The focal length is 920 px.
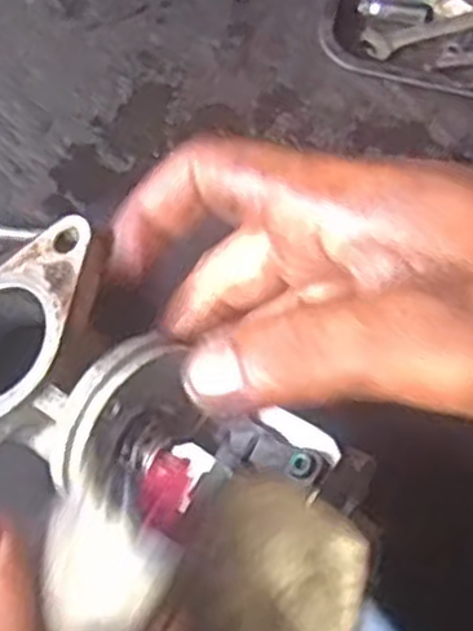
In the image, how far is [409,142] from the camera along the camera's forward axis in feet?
2.877

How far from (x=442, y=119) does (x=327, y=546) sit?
0.708 m

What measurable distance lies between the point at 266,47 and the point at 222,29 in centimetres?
4.8

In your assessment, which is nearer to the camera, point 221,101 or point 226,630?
point 226,630

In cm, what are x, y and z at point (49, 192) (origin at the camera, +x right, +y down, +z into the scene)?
(-17.1, -11.3, 81.9)

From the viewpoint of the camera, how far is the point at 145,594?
17.7 centimetres

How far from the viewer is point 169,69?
2.854 ft

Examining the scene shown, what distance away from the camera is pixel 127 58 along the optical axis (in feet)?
2.883

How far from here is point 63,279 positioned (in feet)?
0.899

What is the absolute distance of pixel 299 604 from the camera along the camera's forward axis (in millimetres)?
237

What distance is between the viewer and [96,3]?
903 mm

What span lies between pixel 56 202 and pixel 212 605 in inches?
25.06

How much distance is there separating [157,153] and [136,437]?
60.0cm

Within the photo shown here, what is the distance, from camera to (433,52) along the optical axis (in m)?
0.900

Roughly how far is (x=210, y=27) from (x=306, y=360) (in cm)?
74.0

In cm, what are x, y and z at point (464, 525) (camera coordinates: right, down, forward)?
(8.3, 7.7, 35.2)

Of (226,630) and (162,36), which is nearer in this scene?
(226,630)

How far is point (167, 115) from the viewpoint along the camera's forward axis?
0.850 metres

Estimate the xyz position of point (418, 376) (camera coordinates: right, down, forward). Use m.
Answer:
(0.042, 0.014, 0.222)

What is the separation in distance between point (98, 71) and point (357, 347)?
2.339ft
